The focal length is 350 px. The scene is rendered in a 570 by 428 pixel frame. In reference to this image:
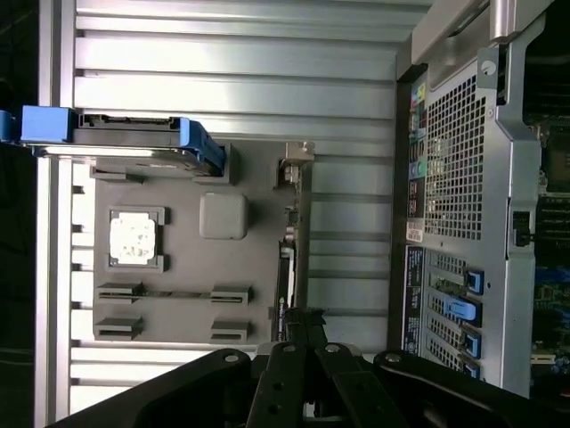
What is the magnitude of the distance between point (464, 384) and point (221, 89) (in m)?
0.338

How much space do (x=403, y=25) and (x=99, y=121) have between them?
310 mm

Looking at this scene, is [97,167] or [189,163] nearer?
[189,163]

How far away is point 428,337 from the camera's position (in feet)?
1.100

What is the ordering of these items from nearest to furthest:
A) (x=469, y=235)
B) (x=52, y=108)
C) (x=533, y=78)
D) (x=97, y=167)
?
(x=52, y=108) < (x=469, y=235) < (x=97, y=167) < (x=533, y=78)

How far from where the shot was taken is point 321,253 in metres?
0.364

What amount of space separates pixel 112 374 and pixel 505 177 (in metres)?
0.396

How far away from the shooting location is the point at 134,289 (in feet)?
1.102

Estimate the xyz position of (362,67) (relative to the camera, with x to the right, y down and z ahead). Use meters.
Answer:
(0.080, -0.155, 0.357)

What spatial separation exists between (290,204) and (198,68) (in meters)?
0.168

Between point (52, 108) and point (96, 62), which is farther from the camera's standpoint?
point (96, 62)

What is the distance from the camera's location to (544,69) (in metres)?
0.343

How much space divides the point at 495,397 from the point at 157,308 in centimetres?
33.1

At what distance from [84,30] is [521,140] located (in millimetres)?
403

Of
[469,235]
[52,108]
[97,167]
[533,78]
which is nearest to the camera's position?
[52,108]

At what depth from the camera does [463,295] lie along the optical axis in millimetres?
240

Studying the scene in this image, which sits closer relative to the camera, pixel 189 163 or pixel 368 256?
pixel 189 163

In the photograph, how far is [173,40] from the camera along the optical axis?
35.5 centimetres

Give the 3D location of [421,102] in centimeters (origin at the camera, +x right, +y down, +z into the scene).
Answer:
(12.6, -10.6, 31.9)

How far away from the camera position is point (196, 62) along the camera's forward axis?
0.356 metres

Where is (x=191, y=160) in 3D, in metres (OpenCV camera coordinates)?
(-0.062, -0.038, 0.232)

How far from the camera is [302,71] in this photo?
357 millimetres

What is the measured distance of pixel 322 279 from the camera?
1.198ft
